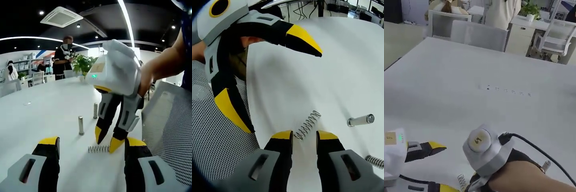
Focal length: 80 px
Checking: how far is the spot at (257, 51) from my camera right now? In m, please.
Estimated at 0.244 metres.
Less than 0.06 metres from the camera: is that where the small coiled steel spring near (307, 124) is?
No.
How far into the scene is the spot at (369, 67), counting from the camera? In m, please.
That's 0.130 metres.
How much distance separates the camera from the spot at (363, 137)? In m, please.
The camera is 0.089 metres from the spot at (363, 137).
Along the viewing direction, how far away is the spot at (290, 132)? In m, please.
Looks like 0.103 metres.
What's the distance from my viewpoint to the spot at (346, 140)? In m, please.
Close to 0.099 metres.
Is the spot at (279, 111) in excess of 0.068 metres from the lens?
Yes.
